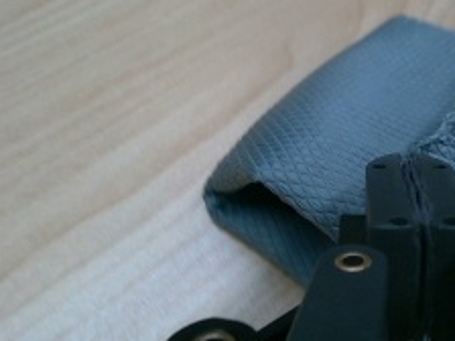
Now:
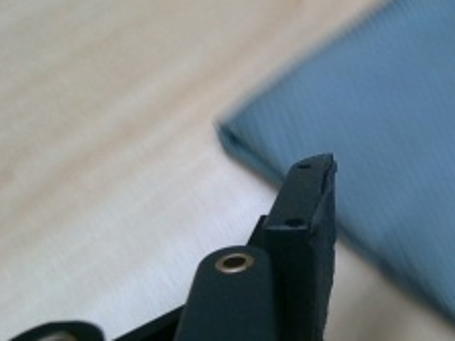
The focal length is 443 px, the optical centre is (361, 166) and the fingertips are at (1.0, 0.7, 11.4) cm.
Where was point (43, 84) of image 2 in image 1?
[15, 141]
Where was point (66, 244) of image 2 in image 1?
[35, 326]
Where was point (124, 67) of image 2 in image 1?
[106, 124]
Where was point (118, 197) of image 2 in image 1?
[95, 271]
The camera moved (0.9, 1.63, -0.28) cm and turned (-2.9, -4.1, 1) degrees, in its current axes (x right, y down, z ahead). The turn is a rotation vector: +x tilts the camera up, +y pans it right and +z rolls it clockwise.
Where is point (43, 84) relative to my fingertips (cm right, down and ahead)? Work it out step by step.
Same point in image 1: (15, 141)
Lens distortion: small
Without the rotation = (15, 141) rotated by (2.9, 4.1, -1) degrees = (62, 126)
Shift in y = 126 - 84 = 42 px
Pixels from centre = 126 - 166 = -40 px
Depth = (focal length · move down - pixels from centre · move ahead) / shift = (443 · 1.63 - (-40) · (-0.28)) / 42 = (722.09 - 11.2) / 42 = 710.89 / 42 = 16.9 cm
Right of the camera ≈ -12.3 cm
Down from the camera ≈ -3.2 cm
From the fingertips = (right, down, depth) - fingertips = (-12.3, -3.2, 16.9) - (1.0, 0.7, 11.4) = (-13.3, -3.9, 5.5) cm
Would the fingertips close on that exact spot? no
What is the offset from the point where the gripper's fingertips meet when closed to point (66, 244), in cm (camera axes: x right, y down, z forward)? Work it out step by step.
Same point in image 1: (35, 326)
Lens distortion: small
Without the rotation = (35, 326) rotated by (2.9, 4.1, -1) degrees = (89, 299)
Shift in y = 299 - 244 = 55 px
Pixels from centre = 299 - 166 = 133 px
Depth = (focal length · move down - pixels from centre · move ahead) / shift = (443 · 1.63 - 133 · (-0.28)) / 55 = (722.09 - (-37.24)) / 55 = 759.33 / 55 = 13.8 cm
Right of the camera = (x - centre x) · depth / focal length = (66 - 361) · 13.8 / 443 = -9.2 cm
Down from the camera = (y - centre y) · depth / focal length = (244 - 166) · 13.8 / 443 = 2.4 cm
From the fingertips = (right, down, depth) - fingertips = (-9.2, 2.4, 13.8) - (1.0, 0.7, 11.4) = (-10.2, 1.7, 2.4) cm
Would the fingertips close on that exact spot? no
